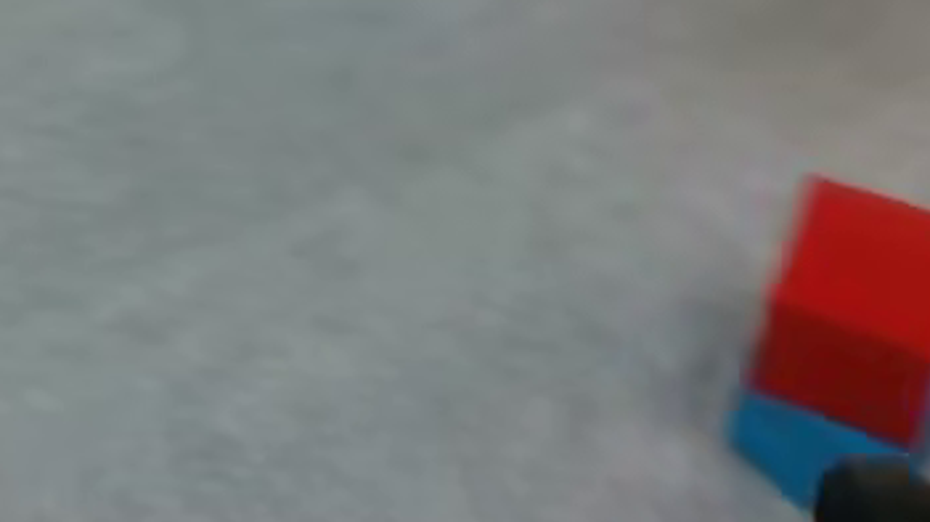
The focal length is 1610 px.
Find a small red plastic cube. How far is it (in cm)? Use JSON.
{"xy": [870, 292], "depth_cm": 33.0}
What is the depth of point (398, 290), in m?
0.420
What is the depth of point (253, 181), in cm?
44.6
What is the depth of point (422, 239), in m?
0.428
